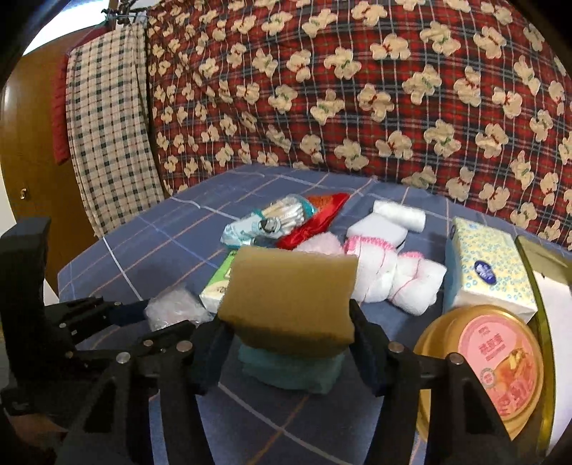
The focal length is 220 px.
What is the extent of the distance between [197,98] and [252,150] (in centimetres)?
30.4

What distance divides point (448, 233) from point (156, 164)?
1013mm

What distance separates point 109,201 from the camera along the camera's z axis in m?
0.706

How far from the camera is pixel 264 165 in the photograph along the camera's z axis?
1.911ft

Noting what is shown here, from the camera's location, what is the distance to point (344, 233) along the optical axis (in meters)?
0.275

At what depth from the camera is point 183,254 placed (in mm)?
265

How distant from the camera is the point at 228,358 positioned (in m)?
0.151

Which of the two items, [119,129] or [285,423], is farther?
[119,129]

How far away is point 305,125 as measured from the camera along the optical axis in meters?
0.437

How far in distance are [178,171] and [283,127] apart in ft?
1.737

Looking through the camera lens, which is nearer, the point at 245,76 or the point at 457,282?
the point at 457,282

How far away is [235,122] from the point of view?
1.834 feet

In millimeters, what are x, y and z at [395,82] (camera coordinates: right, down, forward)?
(194, -298, 282)

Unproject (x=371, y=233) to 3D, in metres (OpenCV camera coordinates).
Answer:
(0.092, -0.015, 0.230)

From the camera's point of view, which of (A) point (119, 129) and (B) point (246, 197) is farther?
(A) point (119, 129)

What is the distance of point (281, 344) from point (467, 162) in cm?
45.2

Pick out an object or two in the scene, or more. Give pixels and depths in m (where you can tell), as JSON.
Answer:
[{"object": "white block", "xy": [375, 229], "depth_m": 0.234}, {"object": "teal cloth", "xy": [289, 371], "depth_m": 0.125}, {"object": "red cloth", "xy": [319, 218]}, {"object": "pink lid", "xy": [489, 361]}, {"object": "tan sponge", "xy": [292, 292], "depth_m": 0.096}, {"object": "white roll", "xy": [400, 213], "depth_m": 0.275}]

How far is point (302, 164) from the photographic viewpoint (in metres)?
0.527
